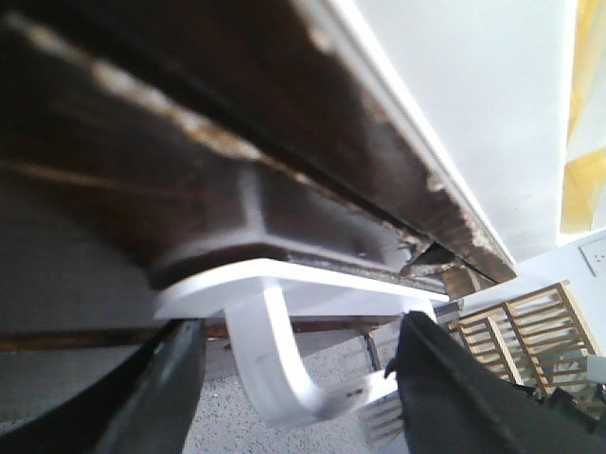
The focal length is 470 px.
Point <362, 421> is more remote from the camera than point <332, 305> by 38.1 cm.
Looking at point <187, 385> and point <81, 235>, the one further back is point <187, 385>.
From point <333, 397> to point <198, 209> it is 6.1 cm.
